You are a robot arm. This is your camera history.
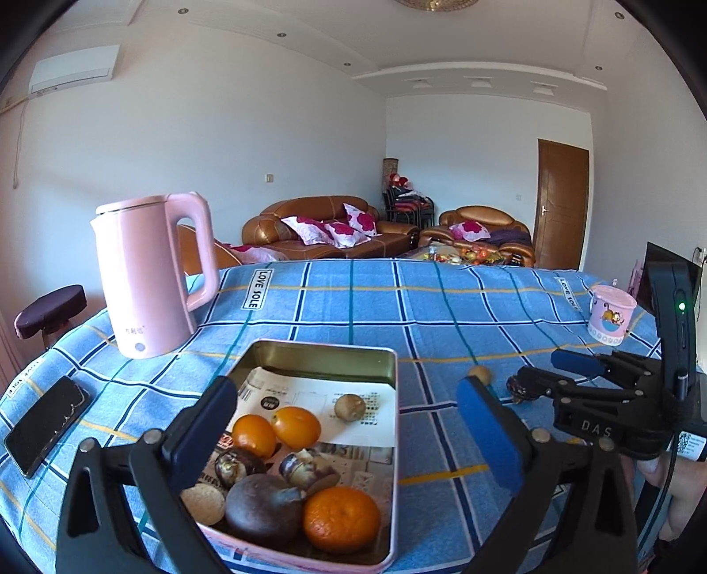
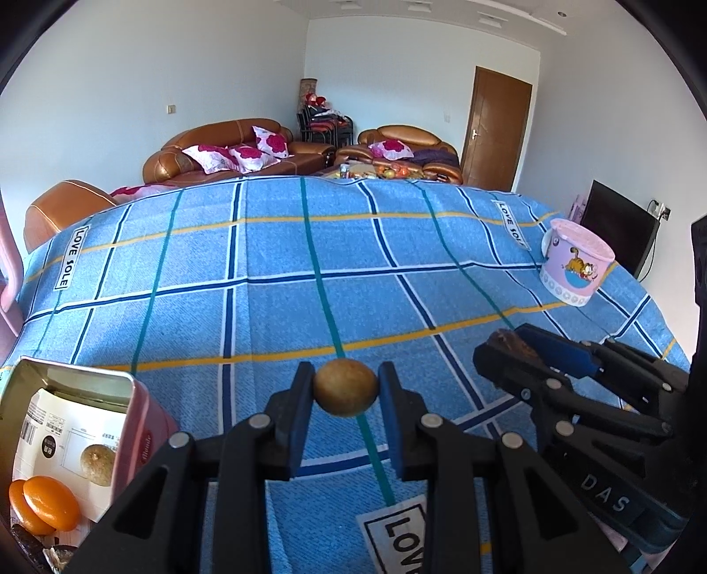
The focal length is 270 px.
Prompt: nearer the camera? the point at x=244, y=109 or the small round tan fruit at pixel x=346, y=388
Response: The small round tan fruit at pixel x=346, y=388

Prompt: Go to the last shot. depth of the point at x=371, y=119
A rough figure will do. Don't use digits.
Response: Eleven feet

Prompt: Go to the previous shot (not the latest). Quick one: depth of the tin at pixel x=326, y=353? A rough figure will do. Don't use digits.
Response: One foot

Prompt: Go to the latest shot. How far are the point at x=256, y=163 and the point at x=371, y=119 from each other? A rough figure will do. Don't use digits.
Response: Seven feet

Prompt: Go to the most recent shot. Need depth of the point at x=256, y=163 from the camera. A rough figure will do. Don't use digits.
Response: Seven feet

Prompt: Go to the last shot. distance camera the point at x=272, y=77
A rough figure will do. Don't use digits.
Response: Eight feet

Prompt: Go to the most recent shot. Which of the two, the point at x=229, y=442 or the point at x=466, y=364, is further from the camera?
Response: The point at x=466, y=364

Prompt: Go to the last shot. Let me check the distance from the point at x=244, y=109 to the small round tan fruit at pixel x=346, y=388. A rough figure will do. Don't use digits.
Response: Eleven feet

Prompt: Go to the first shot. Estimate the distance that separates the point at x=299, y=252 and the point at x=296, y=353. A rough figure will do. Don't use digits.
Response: Six feet

